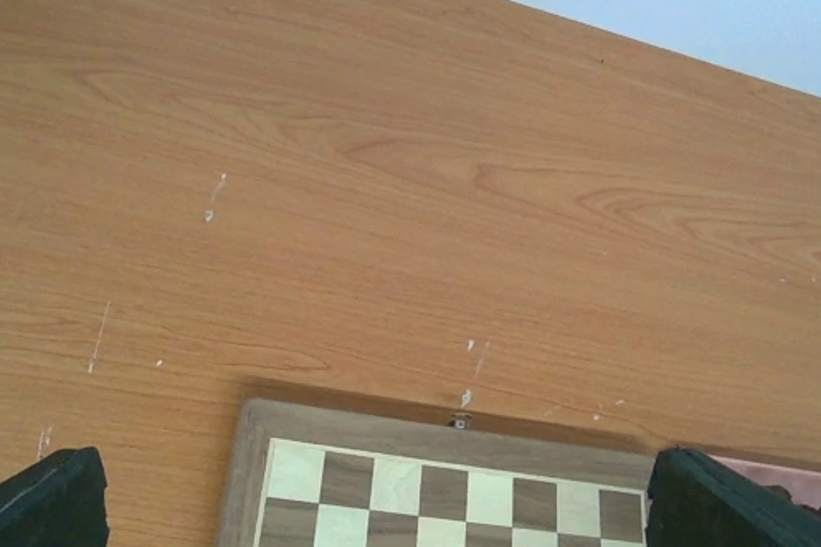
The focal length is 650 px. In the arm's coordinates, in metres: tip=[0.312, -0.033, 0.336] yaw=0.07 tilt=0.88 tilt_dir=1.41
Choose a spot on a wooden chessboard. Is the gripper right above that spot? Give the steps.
Wooden chessboard: pixel (466, 541)
Where the gripper would land: (240, 527)
Offset right in the picture ≈ 0.135 m
Offset up in the picture ≈ -0.007 m
Picture right, in the arm's axes = (cos(yaw), sin(yaw)) = (cos(0.07), sin(0.07)) = (0.998, 0.070)
Picture up, in the arm's axes = (-sin(yaw), cos(yaw)) = (-0.070, 0.998)
Move = offset right × picture right + offset up × picture up = 0.135 × (0.998, 0.070) + (-0.007) × (-0.070, 0.998) = (0.135, 0.002) m
Goal = tip + move = (0.312, -0.033) + (0.135, 0.002) = (0.447, -0.031) m
Distance to move = √(0.135² + 0.002²) = 0.135 m
Lined up (within 0.02 m)? 0.135 ≥ 0.02, so no
